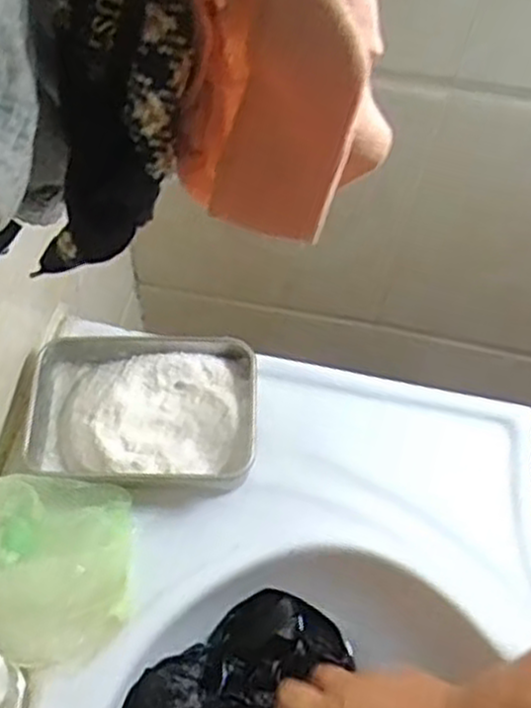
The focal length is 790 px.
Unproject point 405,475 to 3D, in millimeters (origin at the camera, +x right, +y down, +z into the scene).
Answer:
(90, 79, 532)

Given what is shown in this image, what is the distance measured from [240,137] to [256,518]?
36.0 centimetres

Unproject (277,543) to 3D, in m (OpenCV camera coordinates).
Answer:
(0.006, 0.120, 0.509)

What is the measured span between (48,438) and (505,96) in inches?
14.87

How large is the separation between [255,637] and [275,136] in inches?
16.00

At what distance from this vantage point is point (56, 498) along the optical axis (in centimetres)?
49.1

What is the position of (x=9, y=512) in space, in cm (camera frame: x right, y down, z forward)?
(-16.5, 10.2, 49.9)

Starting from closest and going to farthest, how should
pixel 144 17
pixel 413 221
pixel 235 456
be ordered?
pixel 144 17, pixel 235 456, pixel 413 221

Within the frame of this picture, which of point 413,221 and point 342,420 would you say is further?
point 413,221

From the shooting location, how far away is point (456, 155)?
57.5cm

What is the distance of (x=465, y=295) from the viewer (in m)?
0.728

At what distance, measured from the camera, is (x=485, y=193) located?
0.605 m

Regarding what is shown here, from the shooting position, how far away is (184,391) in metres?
0.534

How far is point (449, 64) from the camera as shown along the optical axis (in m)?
0.501

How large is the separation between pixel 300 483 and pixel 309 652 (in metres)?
0.107

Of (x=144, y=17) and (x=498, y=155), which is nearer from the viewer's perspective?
(x=144, y=17)

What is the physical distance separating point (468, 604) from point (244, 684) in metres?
0.150

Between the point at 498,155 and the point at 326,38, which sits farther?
the point at 498,155

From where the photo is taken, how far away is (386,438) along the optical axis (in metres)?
0.545

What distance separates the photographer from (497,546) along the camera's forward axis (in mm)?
506

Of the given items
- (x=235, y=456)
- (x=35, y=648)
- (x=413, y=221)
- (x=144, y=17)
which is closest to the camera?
(x=144, y=17)

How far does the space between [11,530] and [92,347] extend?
0.132m

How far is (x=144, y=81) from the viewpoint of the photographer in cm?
17.1
